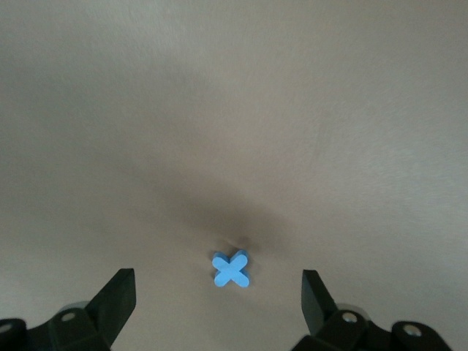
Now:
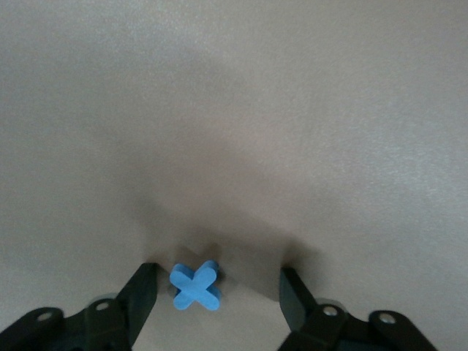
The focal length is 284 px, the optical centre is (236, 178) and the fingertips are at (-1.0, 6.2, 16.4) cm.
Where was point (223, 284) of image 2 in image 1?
[252, 267]
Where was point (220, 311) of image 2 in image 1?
[250, 288]
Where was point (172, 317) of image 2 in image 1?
[213, 292]
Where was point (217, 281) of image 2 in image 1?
[248, 265]
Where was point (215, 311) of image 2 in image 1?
[246, 288]
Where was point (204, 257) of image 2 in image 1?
[238, 246]
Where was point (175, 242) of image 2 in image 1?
[215, 236]
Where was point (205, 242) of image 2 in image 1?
[238, 236]
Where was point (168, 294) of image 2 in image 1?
[210, 274]
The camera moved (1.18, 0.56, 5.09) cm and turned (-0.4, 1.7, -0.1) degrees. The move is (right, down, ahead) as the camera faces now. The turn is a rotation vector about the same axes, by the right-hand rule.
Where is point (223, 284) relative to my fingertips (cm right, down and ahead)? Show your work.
Same point in image 1: (252, 267)
Lens distortion: small
Without the rotation = (252, 267) rotated by (0.4, -1.7, 0.1) degrees = (243, 265)
Parallax in x = 243 − 223 = 20 px
Pixels from centre = 243 − 236 = 7 px
Depth = (focal length × move right − pixels from centre × move ahead) / parallax = (284 × 1.18 − 7 × 5.09) / 20 = (335.12 − 35.63) / 20 = 299.49 / 20 = 15.0 cm
Right of the camera = (x − centre x) × depth / focal length = (223 − 236) × 15.0 / 284 = -0.7 cm
Down from the camera = (y − centre y) × depth / focal length = (284 − 178) × 15.0 / 284 = 5.6 cm
Offset = (right, down, depth) − fingertips = (-0.7, 5.6, 15.0) − (-1.0, 6.2, 16.4) = (0.3, -0.6, -1.4) cm
Would the fingertips close on that exact spot? yes
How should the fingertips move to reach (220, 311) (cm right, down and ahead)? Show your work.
Same point in image 1: (250, 288)
Lens distortion: small
Without the rotation = (250, 288) rotated by (0.4, -1.7, 0.1) degrees = (241, 286)
Parallax in y = 286 − 311 = -25 px
Pixels from centre = 286 − 178 = 108 px
Depth = (focal length × move down − pixels from centre × move ahead) / parallax = (284 × 0.56 − 108 × 5.09) / (-25) = (159.04 − 549.72) / (-25) = -390.68 / (-25) = 15.6 cm
Right of the camera = (x − centre x) × depth / focal length = (220 − 236) × 15.6 / 284 = -0.9 cm
Down from the camera = (y − centre y) × depth / focal length = (311 − 178) × 15.6 / 284 = 7.3 cm
Offset = (right, down, depth) − fingertips = (-0.9, 7.3, 15.6) − (-1.0, 6.2, 16.4) = (0.1, 1.1, -0.8) cm
Would the fingertips close on that exact spot? maybe
